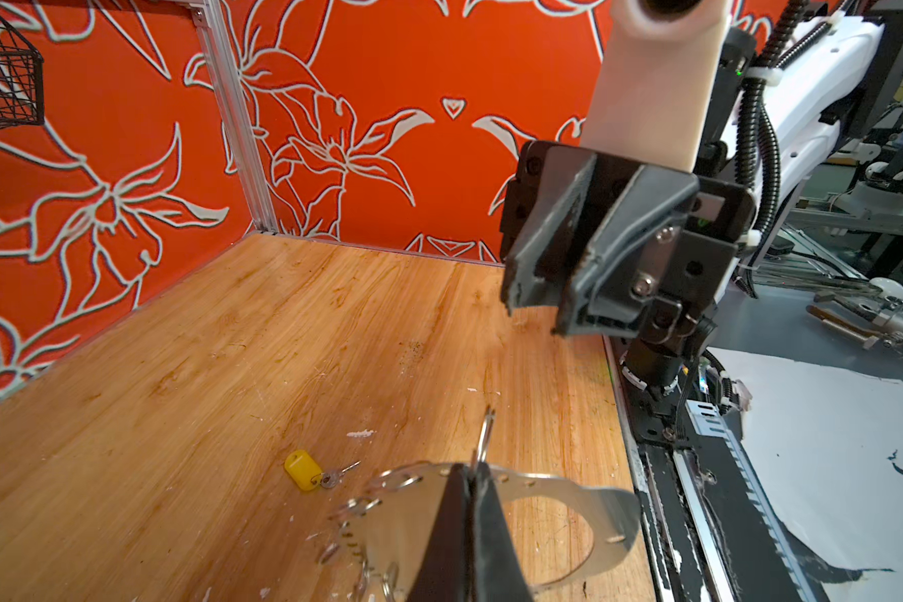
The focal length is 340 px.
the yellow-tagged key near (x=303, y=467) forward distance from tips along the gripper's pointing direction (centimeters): 17.2
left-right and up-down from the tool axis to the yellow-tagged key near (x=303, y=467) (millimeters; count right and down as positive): [-165, 221]
